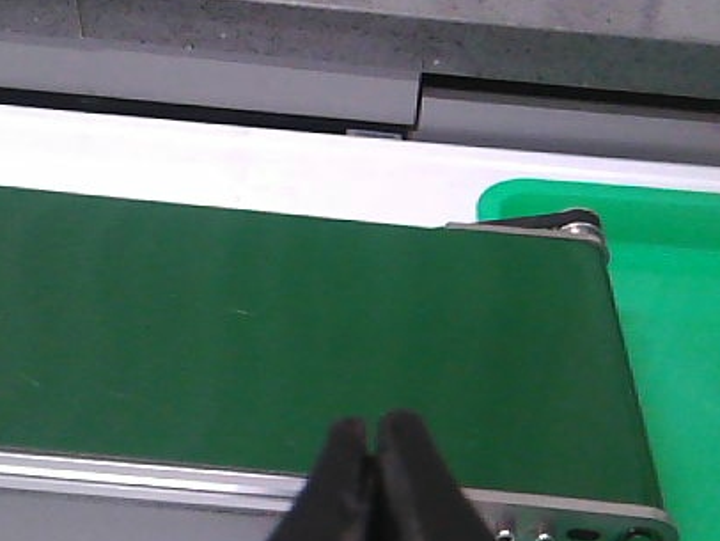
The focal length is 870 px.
- In this photo, does the point at (109, 453) lie less than 0.2 m from the point the shot was taken from?
- Nope.
- What distance separates the belt at (201, 327) from the point at (522, 206)? Roughly is fine. Tell me briefly.
- Approximately 0.23 m.
- So how far away from us is the point at (690, 382) in this picture? Roughly is fine. Tell me briefly.
- Somewhere near 0.45 m.
- depth of the point at (522, 206)
Roughly is fine. Tell me briefly.
- It's about 0.51 m away.
- What depth does the camera see the belt at (201, 327) at? Roughly is fine. Tell me briefly.
- Maybe 0.36 m.
